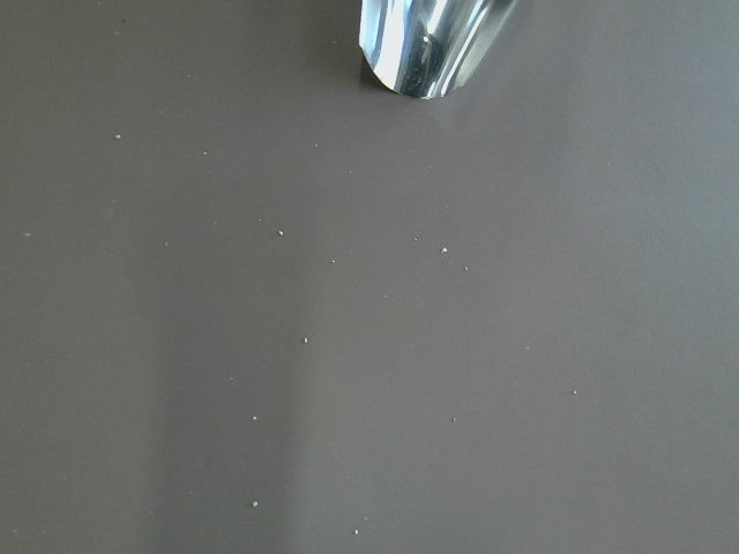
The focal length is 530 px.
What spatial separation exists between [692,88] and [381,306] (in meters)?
0.232

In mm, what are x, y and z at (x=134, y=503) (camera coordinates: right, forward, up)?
(-153, 346, -148)

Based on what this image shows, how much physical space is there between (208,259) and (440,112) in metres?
0.171

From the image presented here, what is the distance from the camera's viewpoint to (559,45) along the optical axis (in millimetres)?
325

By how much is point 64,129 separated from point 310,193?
0.524ft

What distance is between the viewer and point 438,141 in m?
0.330

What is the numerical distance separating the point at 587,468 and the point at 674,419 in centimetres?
6.3

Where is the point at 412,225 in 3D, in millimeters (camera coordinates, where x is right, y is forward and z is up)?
(26, 333, 31)

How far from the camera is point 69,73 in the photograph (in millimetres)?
333

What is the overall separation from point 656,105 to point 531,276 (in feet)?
0.421

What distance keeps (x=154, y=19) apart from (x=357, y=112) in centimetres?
13.9

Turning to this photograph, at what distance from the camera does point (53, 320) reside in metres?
0.341

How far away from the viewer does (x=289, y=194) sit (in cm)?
33.3

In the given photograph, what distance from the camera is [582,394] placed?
13.20 inches

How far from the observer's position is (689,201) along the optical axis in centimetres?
32.8

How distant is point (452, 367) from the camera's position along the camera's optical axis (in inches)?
13.24

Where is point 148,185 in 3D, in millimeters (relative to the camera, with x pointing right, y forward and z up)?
(-140, 335, 57)

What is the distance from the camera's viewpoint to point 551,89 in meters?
0.326
